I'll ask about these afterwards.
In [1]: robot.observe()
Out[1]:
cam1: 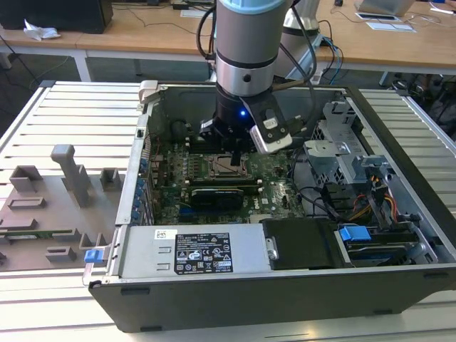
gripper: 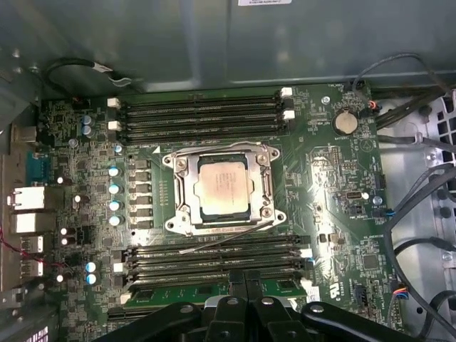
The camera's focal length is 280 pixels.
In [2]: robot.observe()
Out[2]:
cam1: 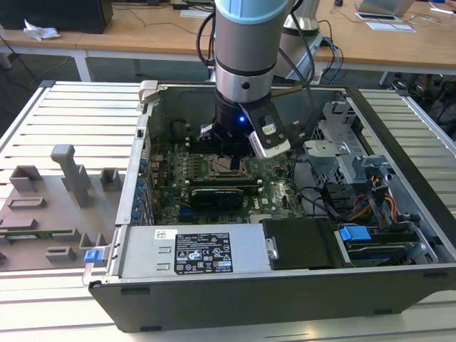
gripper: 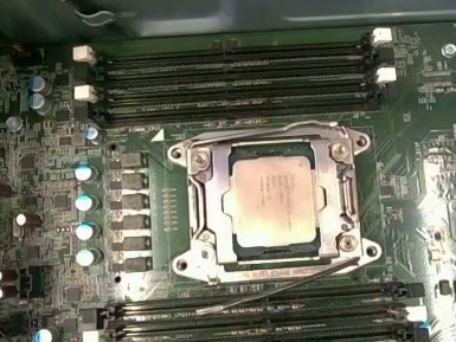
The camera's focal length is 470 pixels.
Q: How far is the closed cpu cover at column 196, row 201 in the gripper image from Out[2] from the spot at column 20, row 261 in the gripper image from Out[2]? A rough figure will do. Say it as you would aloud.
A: Ninety-one millimetres.
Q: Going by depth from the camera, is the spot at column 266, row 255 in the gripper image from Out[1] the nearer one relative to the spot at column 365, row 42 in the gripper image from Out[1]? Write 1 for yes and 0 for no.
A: 0
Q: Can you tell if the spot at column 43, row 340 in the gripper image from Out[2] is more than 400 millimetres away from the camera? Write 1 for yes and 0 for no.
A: 0
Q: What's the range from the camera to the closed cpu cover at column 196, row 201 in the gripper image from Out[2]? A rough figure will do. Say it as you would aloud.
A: Two hundred thirty-five millimetres.
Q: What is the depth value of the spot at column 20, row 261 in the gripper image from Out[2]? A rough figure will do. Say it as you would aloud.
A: Two hundred forty millimetres.
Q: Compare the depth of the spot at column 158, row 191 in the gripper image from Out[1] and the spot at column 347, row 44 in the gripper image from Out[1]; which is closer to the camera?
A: The spot at column 347, row 44 in the gripper image from Out[1].
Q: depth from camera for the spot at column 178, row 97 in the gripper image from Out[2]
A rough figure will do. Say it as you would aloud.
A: Two hundred forty-four millimetres.
